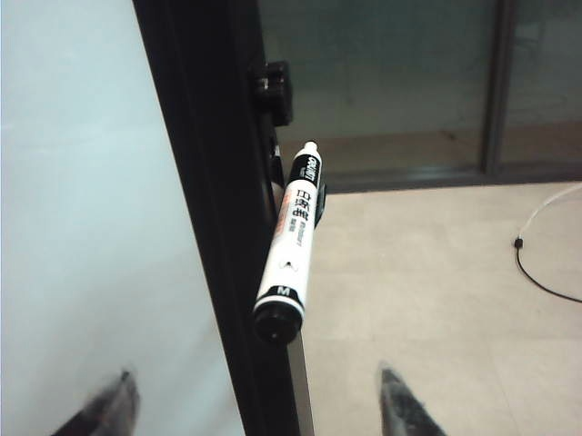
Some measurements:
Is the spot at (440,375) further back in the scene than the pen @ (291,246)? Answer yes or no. Yes.
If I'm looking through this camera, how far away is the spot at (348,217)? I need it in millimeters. 1602 millimeters.
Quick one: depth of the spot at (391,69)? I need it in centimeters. 144.6 centimeters.
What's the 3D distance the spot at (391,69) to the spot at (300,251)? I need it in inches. 56.9 inches.
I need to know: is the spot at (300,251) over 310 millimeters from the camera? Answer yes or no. No.
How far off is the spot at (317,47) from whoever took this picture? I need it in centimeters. 142.3 centimeters.
